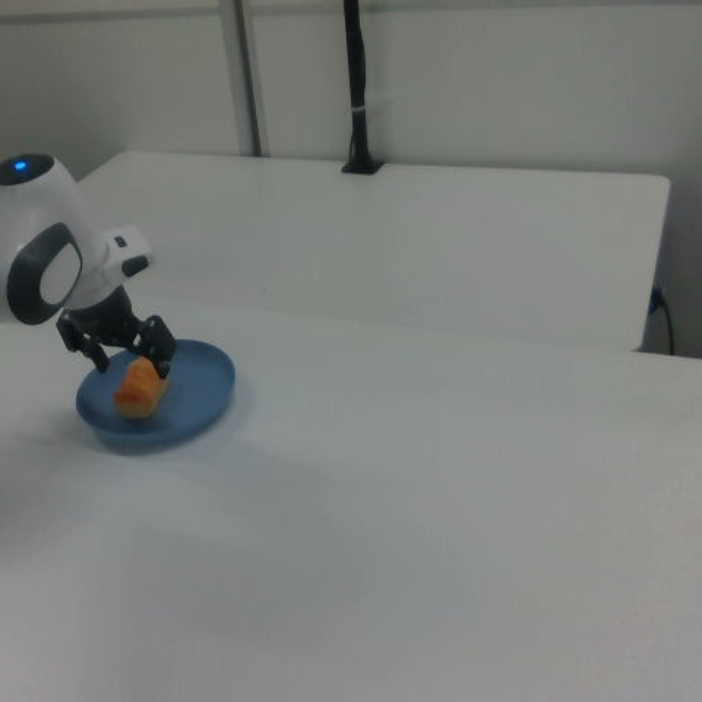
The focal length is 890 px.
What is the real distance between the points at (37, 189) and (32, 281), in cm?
9.7
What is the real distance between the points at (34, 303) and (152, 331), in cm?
20.6
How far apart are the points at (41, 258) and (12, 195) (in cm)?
7.2
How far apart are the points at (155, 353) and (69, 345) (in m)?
0.123
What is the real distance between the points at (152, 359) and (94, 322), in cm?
10.1
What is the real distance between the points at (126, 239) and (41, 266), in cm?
16.9
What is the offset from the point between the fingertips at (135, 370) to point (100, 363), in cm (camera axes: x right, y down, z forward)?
-4.7, -1.0, 0.0
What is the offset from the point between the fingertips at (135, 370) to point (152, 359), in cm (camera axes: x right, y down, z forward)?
3.1, -1.6, -5.9
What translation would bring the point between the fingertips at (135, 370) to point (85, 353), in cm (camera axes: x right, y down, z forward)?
-6.2, -2.4, -2.2
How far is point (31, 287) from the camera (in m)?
0.894
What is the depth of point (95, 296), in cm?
102.5
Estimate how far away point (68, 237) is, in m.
0.937
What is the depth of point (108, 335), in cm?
111.5
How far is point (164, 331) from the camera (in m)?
1.107
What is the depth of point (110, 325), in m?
1.069
